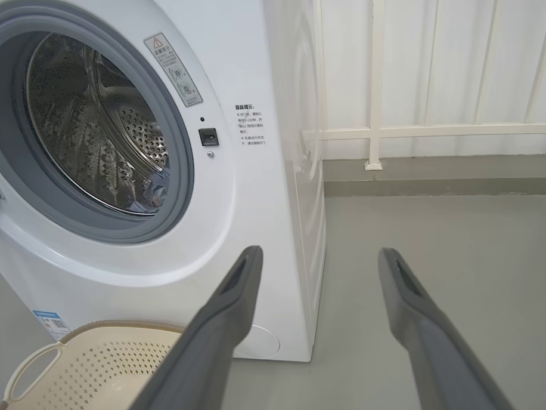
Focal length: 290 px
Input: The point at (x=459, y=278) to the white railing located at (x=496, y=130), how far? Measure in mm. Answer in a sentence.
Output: The straight-line distance between the point at (x=459, y=278) and the white railing located at (x=496, y=130) is 622 mm.
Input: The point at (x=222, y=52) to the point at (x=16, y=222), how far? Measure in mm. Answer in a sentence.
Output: The straight-line distance between the point at (x=222, y=52) and the point at (x=16, y=222) is 463 mm.
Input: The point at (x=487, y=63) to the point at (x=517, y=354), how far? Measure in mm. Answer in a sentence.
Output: The straight-line distance between the point at (x=487, y=63) and the point at (x=517, y=354) is 897 mm.
